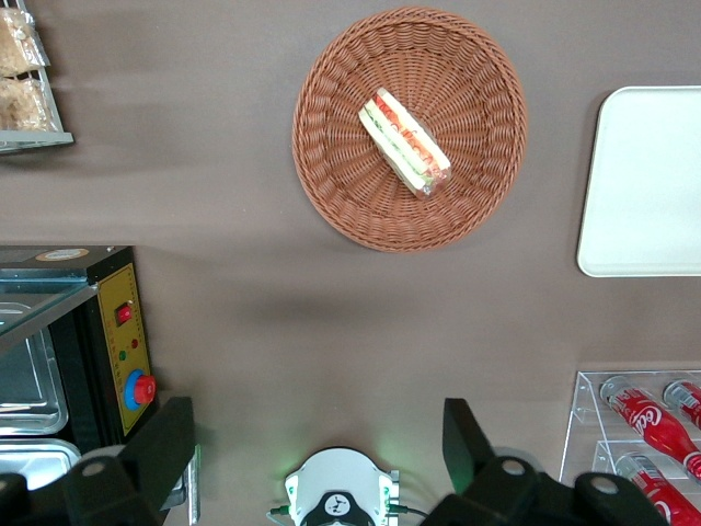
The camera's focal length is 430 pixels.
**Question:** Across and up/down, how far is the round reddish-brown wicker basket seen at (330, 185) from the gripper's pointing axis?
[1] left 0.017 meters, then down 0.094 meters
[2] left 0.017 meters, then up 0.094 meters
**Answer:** 2

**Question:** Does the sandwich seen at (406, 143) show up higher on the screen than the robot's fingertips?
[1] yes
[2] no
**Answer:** 1

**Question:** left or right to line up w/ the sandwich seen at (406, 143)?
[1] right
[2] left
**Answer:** 1

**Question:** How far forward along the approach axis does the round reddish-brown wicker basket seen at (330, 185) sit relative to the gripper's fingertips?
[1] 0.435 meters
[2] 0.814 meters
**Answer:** 1

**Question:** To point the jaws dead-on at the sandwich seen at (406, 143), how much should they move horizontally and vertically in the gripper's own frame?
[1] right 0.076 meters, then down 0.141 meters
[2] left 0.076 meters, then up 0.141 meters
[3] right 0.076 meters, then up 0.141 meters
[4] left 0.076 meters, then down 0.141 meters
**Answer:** 3

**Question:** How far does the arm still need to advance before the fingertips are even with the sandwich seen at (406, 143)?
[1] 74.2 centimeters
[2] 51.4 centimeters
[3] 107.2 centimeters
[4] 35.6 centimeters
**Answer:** 4

